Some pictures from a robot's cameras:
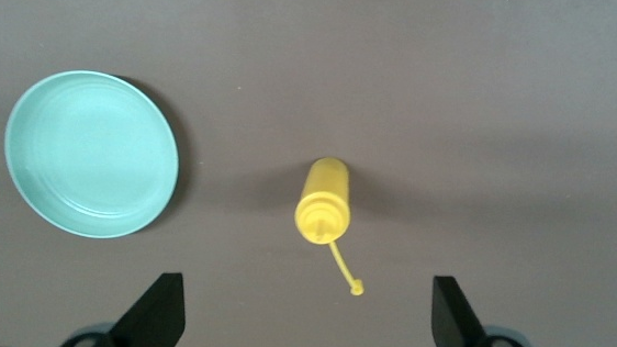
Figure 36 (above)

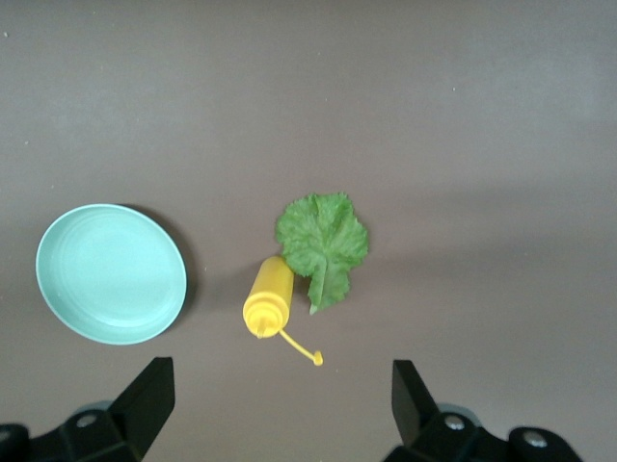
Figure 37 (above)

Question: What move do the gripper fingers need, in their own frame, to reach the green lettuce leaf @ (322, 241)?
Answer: 0.029 metres to the right; 0.009 metres up; 0.332 metres forward

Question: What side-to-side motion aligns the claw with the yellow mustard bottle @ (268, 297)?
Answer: 0.030 metres to the left

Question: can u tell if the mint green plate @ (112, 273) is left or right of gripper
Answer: Left

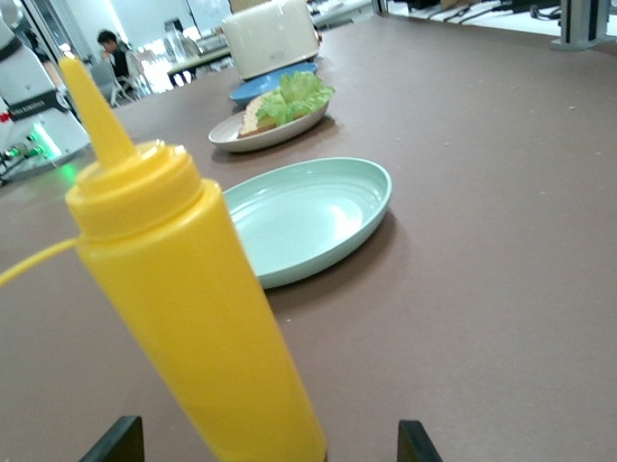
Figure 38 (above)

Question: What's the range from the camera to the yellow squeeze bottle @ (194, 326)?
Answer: 0.131 metres

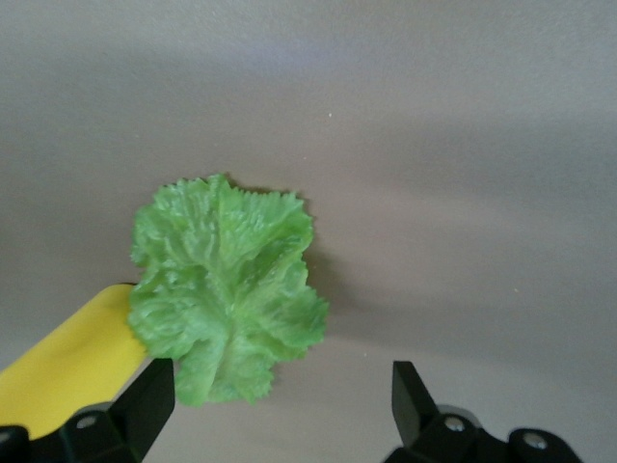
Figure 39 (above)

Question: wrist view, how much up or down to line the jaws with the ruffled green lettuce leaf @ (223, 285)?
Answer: 0.025 metres up

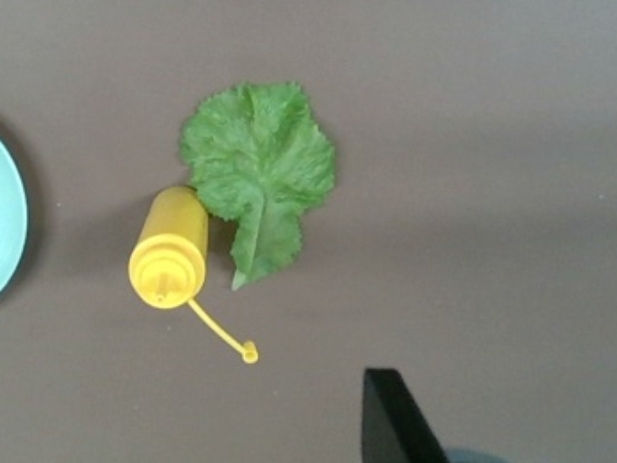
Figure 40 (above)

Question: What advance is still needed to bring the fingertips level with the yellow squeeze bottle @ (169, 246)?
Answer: 0.254 metres

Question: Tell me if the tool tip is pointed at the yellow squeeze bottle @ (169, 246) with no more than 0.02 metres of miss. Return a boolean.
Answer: False

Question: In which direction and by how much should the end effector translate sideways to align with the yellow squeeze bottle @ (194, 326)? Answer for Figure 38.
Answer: 0.022 metres to the left

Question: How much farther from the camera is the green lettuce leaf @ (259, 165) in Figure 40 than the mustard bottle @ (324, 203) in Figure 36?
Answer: 0.177 metres

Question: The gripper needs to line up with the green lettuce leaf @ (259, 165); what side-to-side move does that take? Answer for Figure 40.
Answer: 0.051 metres to the right

